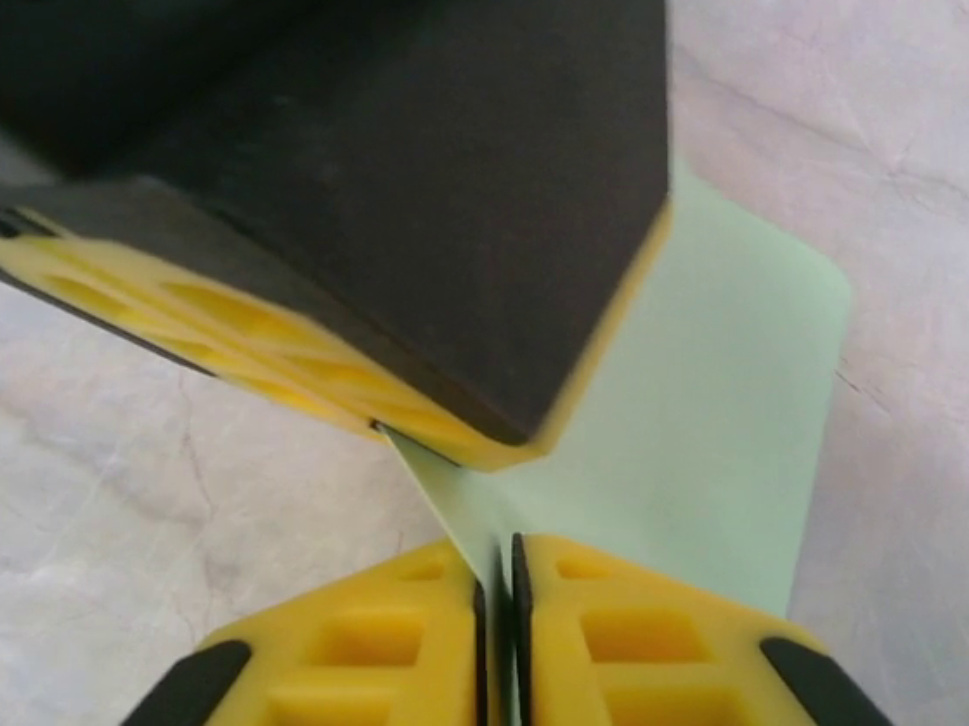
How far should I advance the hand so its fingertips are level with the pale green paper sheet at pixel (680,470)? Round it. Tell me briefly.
4cm.
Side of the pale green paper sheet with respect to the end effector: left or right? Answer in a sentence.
It's right for the pale green paper sheet.
